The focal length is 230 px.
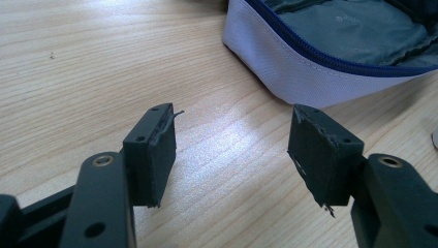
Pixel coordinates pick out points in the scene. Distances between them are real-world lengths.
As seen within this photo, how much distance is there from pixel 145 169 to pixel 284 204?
8.3 cm

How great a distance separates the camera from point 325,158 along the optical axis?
0.077 meters

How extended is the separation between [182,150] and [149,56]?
0.244 feet

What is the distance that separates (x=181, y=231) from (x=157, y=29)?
143 mm

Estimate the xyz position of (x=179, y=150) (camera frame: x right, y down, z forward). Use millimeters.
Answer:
(-22, 15, 126)

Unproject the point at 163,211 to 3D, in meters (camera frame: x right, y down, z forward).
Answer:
(-0.027, 0.042, 0.109)

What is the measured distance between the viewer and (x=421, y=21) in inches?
9.02

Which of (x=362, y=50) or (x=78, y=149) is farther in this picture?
(x=362, y=50)

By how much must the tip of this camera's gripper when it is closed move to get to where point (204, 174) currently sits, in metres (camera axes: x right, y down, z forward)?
(-0.013, 0.032, 0.014)

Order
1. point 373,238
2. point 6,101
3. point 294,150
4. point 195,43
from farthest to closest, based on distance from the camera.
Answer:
point 195,43 > point 6,101 > point 294,150 > point 373,238

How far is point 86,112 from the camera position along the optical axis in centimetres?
12.7

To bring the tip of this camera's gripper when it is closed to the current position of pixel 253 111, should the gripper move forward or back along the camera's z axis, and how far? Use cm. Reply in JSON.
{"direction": "forward", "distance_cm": 4.1}

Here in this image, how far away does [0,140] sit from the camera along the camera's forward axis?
0.112 metres

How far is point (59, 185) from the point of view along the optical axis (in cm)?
10.6

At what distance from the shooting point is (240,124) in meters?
0.142

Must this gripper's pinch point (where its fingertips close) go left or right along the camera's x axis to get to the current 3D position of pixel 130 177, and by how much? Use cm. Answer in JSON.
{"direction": "left", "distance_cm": 3.3}

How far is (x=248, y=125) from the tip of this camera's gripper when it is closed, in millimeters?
38

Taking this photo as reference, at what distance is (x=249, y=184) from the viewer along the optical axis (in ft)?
0.405

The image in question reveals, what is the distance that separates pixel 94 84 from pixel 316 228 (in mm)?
152

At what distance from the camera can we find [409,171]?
0.065 meters

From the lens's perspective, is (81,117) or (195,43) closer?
(81,117)

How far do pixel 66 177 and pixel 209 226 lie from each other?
0.242ft

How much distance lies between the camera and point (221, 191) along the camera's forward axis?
0.390 feet

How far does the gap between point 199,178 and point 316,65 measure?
0.088m

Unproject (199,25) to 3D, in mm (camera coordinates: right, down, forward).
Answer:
(-17, -81, 182)

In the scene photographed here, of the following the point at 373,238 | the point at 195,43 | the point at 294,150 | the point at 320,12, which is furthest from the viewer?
the point at 320,12

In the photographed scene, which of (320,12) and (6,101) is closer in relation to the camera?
(6,101)
